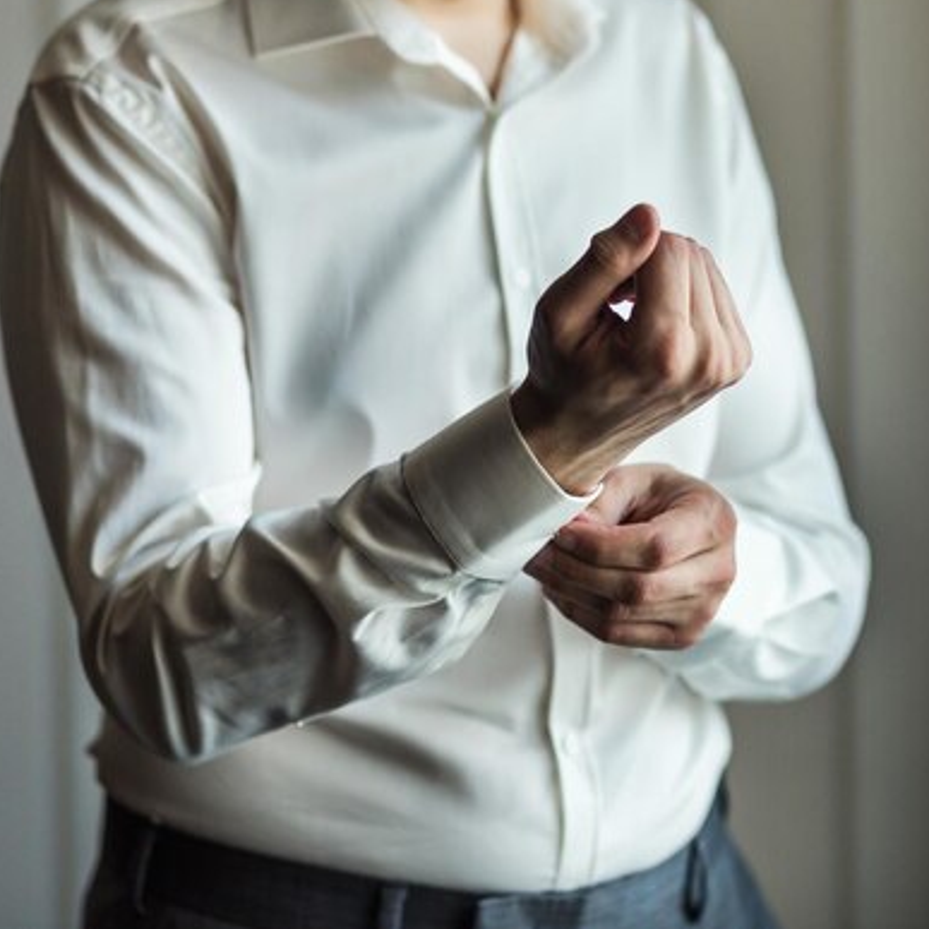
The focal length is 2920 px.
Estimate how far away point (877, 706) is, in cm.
237.1
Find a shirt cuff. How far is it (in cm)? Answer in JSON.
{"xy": [488, 493], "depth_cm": 150.4}
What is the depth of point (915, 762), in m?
2.377
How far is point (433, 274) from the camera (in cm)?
180.5
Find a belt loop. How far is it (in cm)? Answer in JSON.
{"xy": [142, 865], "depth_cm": 178.5}
